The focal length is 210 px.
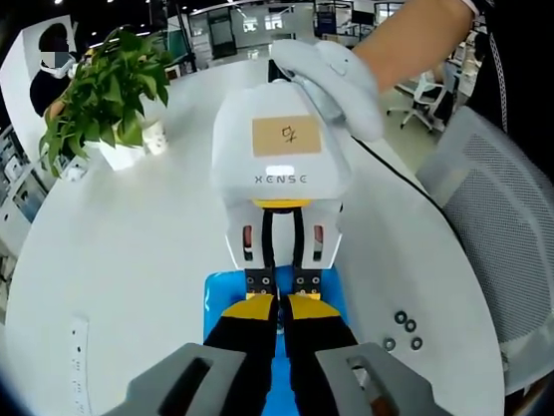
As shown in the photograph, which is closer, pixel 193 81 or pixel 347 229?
pixel 347 229

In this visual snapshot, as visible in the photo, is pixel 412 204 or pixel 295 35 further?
pixel 295 35

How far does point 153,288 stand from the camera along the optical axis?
230 millimetres

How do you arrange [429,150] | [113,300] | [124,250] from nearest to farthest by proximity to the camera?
1. [113,300]
2. [124,250]
3. [429,150]

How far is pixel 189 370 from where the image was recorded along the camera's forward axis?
0.044 meters

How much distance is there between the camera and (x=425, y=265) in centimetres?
21.2

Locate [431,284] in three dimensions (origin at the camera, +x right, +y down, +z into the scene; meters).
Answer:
(0.189, 0.096, 0.194)

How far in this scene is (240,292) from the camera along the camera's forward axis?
0.692 ft

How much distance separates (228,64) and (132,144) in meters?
1.275

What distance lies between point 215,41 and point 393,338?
19.963ft

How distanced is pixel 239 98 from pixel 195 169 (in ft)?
1.111

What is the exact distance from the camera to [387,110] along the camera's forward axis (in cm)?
201.9

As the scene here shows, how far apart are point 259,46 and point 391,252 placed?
5.721m

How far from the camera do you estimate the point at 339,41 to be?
3466 mm

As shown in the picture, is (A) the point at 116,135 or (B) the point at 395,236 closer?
(B) the point at 395,236

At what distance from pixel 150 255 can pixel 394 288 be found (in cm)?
32.6

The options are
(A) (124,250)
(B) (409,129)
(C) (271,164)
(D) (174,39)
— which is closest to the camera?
(C) (271,164)

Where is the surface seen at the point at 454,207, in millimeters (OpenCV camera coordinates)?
(307, 2, 267)

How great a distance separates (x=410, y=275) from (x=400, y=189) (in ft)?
0.494

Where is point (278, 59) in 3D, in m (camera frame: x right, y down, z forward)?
(0.001, -0.064, 0.075)

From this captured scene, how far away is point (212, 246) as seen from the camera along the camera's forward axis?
0.881 ft

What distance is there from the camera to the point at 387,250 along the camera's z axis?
0.236 meters

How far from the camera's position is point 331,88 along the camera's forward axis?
70 mm
